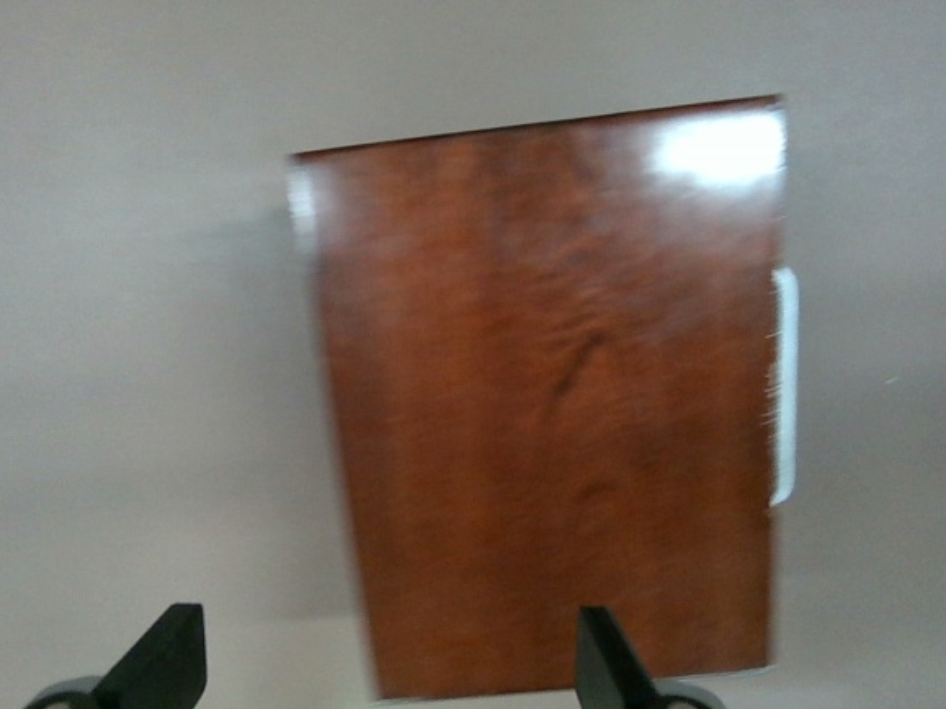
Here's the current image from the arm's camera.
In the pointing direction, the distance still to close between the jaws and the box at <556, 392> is 201 millimetres.
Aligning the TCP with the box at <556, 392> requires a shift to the right.
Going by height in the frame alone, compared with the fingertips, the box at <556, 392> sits higher.
